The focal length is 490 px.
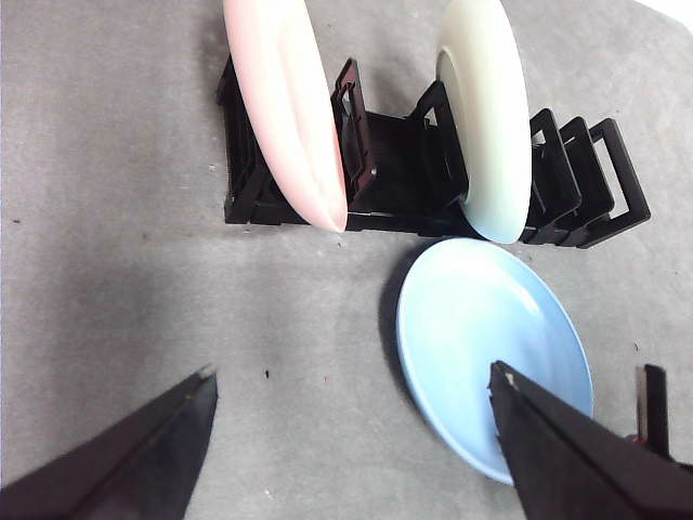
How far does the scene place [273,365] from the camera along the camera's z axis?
335 millimetres

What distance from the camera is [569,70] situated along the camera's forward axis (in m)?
0.673

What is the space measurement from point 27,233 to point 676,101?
90.2 centimetres

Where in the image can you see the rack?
(380, 185)

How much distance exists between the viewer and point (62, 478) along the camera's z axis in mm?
76

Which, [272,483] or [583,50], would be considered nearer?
[272,483]

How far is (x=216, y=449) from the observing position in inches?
11.80

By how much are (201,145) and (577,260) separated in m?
0.394

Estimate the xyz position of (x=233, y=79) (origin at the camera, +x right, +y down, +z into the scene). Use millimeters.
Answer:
(-90, -134, 367)

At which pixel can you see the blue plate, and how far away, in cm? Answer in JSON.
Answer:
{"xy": [492, 348], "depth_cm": 42.6}

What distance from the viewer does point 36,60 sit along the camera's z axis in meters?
0.342

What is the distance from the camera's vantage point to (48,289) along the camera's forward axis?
0.292 metres

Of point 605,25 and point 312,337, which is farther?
point 605,25

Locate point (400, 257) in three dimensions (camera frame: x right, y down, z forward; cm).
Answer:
(3.9, -0.3, 42.1)

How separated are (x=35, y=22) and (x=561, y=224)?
0.479 m

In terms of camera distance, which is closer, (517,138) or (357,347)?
(517,138)

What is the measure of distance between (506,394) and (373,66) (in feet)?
1.483

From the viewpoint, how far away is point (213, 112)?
392 mm

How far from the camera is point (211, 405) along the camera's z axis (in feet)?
0.389
